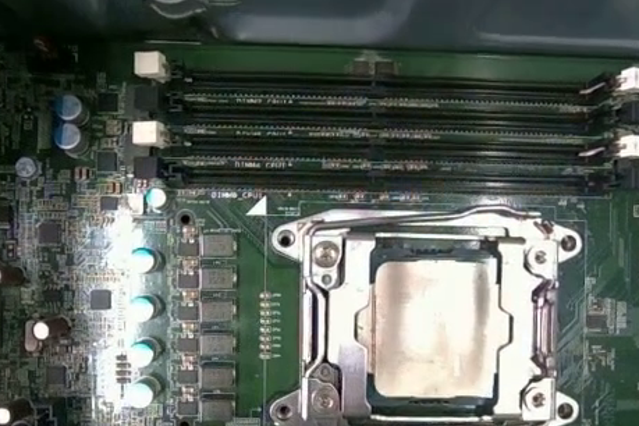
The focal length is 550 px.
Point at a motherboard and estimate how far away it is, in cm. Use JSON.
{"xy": [35, 158], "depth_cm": 17.7}
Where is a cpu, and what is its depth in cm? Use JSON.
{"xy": [433, 327], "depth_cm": 17.6}
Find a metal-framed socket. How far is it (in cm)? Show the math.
Pixel: (320, 337)
Edges: (302, 324), (556, 324)
Size in the image = 556 - 302 = 254 px
True size ≈ 8.3 cm
Depth = focal length × true size / size in the image = 550 × 8.3 / 254 = 18.0 cm
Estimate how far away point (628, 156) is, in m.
0.170
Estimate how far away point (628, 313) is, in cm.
18.8
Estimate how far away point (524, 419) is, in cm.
18.1
